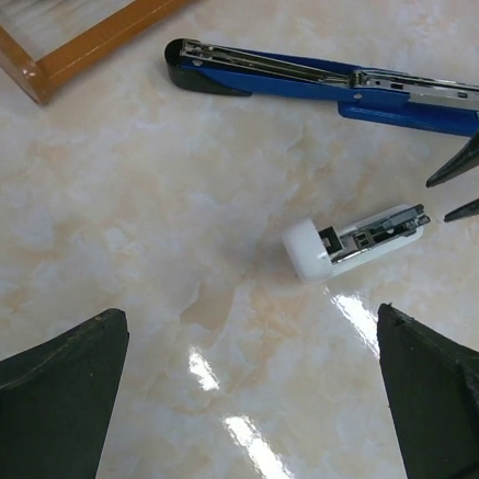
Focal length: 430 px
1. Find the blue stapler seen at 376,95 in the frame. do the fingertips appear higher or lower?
Lower.
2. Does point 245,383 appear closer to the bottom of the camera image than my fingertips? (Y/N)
Y.
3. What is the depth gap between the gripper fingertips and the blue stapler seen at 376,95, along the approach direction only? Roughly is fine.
0.23 metres.
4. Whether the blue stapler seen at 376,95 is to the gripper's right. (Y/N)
Y
